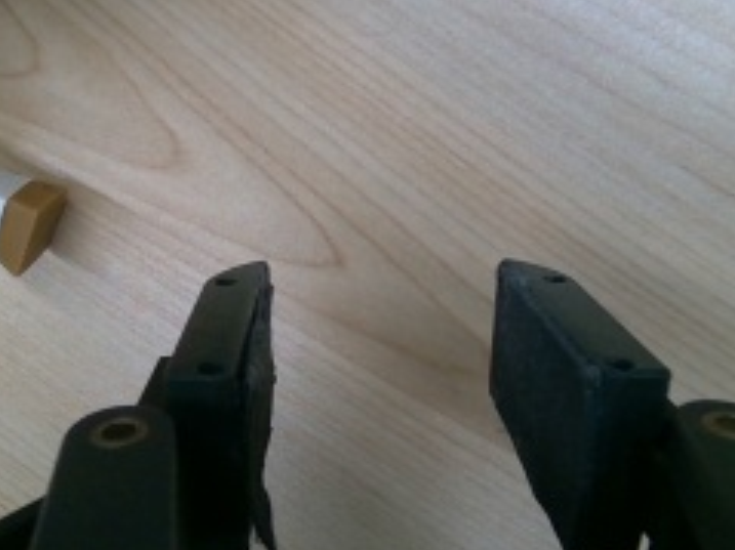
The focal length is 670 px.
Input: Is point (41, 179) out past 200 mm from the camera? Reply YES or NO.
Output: NO.
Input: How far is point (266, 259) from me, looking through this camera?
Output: Roughly 13.9 cm.
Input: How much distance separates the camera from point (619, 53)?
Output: Roughly 13.3 cm.
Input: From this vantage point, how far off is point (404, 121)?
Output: Roughly 13.5 cm.
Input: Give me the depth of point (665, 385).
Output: Roughly 7.2 cm.
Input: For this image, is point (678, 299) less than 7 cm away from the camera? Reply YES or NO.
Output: NO.
